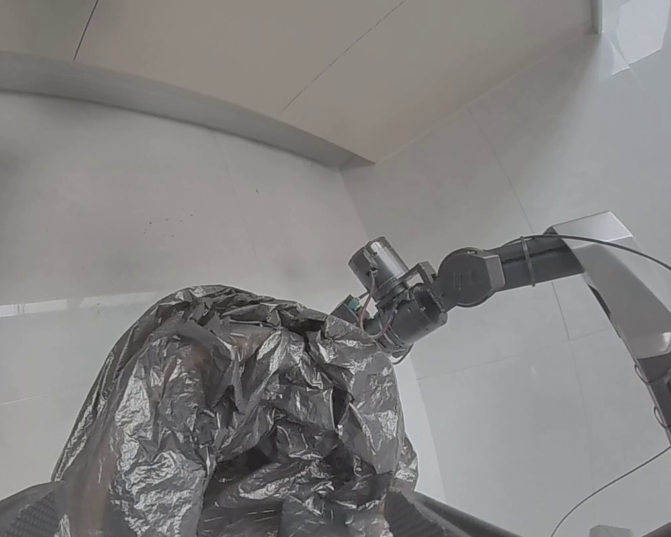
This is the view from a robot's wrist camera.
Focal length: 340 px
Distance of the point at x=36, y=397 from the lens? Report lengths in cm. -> 24.3cm.
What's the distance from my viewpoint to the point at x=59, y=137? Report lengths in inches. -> 15.2in.
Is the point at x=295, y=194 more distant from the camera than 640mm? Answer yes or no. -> Yes.
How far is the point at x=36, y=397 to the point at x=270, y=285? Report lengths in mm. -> 426mm.
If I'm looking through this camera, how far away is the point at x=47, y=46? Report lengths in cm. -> 29.2cm.
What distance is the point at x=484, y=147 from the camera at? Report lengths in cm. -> 86.5cm.
